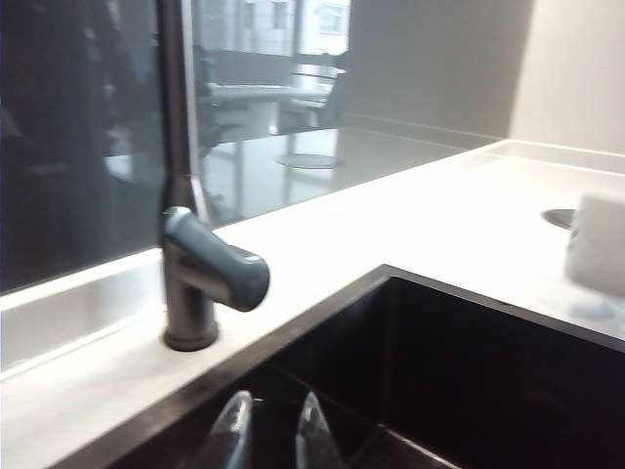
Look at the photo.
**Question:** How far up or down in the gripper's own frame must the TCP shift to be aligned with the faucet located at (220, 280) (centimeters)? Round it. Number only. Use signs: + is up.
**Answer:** -10

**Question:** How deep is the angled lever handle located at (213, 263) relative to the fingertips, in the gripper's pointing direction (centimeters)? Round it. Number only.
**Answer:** 18

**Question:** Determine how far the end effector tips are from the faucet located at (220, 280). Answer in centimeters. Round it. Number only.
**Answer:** 22

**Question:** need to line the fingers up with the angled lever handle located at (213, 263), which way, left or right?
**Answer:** left

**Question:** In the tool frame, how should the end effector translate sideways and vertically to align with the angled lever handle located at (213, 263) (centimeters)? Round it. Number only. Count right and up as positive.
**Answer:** -6, -7

